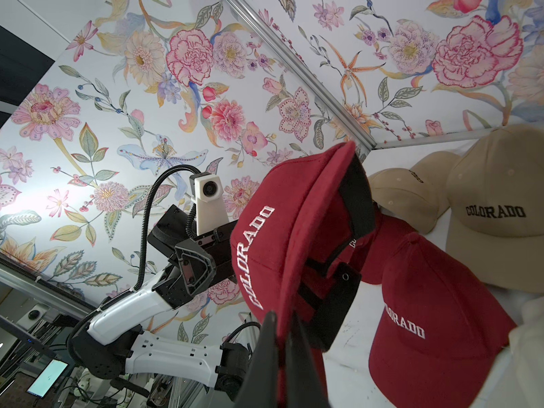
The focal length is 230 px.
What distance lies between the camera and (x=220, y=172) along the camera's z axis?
2.665 ft

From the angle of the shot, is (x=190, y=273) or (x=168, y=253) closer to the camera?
(x=190, y=273)

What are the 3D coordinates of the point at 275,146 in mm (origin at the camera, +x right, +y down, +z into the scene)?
(14, -199, 839)

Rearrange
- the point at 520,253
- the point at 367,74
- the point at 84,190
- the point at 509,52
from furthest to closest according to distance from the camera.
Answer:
1. the point at 84,190
2. the point at 367,74
3. the point at 509,52
4. the point at 520,253

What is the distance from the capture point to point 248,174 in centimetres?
83.4

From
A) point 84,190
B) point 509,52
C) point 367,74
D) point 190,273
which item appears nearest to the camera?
point 190,273

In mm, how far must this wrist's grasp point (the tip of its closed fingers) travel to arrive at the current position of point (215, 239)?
246

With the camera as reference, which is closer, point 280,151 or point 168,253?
point 168,253

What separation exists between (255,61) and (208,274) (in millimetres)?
751

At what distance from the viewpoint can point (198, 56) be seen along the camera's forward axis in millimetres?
746

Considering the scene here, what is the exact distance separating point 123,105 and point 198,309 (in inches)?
27.19

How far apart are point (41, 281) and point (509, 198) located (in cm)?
113.6

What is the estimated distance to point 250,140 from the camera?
2.684ft

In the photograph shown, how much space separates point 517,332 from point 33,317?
106.3cm

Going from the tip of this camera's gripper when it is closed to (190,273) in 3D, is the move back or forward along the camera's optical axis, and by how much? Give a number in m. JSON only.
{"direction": "forward", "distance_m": 0.185}

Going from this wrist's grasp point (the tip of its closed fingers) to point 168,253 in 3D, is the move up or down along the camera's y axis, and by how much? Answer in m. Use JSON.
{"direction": "down", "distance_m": 0.026}

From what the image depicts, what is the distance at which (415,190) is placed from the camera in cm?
46.7

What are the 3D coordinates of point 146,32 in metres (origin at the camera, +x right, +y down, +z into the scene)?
(-0.388, -0.497, 0.706)

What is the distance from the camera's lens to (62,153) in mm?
701

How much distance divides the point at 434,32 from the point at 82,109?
0.93 m

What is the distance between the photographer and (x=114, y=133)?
72.5cm

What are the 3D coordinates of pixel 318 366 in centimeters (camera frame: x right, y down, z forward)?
(2.1, 6.6, 10.2)

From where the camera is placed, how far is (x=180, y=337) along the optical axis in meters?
0.86

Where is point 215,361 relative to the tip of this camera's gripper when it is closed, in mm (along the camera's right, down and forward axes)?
(-130, 283, 433)

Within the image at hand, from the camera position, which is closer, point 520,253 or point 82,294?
point 520,253

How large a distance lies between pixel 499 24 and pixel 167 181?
868 millimetres

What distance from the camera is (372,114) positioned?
749 millimetres
